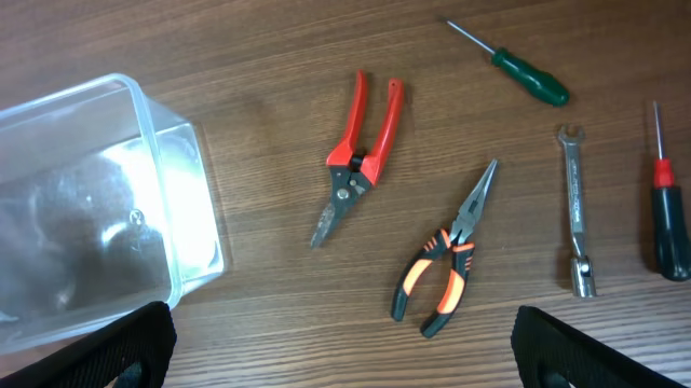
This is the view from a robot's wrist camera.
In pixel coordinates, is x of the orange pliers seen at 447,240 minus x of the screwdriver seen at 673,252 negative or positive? Negative.
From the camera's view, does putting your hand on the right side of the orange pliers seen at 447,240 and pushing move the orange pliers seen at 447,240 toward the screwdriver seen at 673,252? No.
